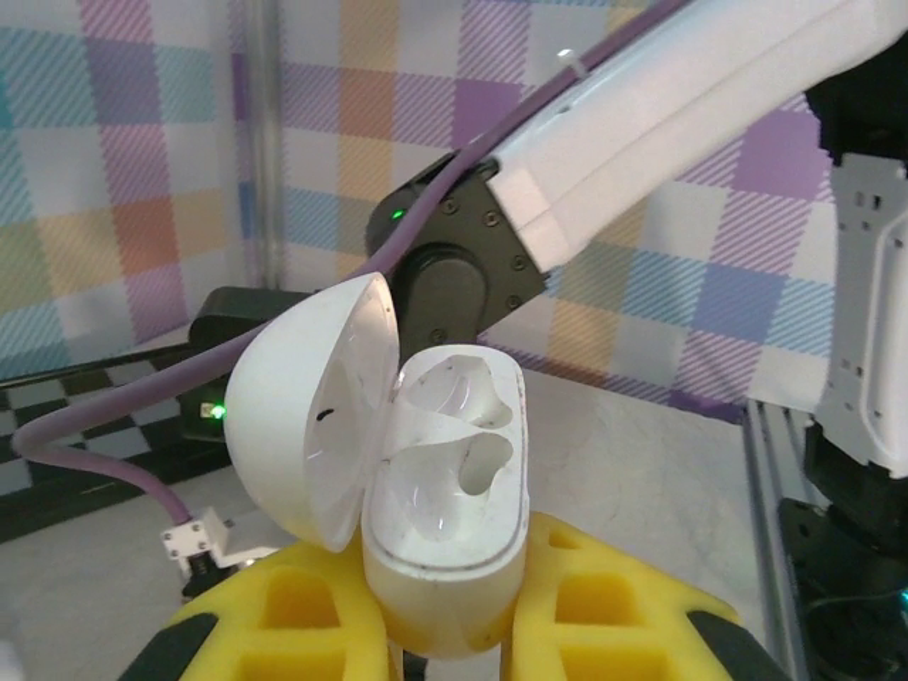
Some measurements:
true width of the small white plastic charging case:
1.7 inches.
